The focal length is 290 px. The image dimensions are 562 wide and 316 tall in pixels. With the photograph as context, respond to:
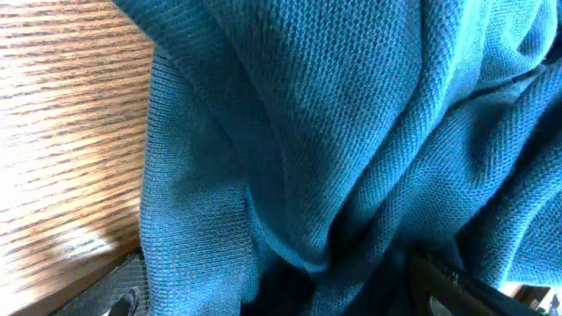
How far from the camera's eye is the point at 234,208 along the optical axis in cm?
8.9

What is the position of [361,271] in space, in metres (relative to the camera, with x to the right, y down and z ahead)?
(0.024, 0.034, 0.085)

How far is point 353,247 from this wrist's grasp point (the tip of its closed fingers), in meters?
0.03

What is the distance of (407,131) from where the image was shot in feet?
0.23

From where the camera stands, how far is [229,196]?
0.285ft

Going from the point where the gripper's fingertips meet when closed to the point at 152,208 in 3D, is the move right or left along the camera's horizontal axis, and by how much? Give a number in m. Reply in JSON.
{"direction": "left", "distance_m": 0.036}

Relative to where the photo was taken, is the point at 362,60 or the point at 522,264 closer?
the point at 362,60

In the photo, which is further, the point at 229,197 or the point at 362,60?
the point at 229,197

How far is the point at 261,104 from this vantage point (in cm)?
7.2

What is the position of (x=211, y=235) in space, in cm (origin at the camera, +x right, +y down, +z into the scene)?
(-2.1, 2.3, 8.7)

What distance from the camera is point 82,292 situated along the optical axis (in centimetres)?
6.3

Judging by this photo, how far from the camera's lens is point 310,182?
7.3 centimetres

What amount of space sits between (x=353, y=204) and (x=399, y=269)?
31mm

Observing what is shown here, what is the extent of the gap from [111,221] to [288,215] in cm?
5.6

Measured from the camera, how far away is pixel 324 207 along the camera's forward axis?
0.07 metres

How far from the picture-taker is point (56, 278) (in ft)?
0.28

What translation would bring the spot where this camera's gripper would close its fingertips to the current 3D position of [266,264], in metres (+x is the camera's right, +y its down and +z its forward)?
(-0.004, 0.004, 0.006)

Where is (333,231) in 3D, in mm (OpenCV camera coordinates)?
(16, 22, 87)

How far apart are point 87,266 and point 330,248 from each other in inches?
3.02

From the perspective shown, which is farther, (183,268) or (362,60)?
(183,268)

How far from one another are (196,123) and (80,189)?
40mm

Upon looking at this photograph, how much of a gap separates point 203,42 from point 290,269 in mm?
79

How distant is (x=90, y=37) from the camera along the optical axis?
74mm
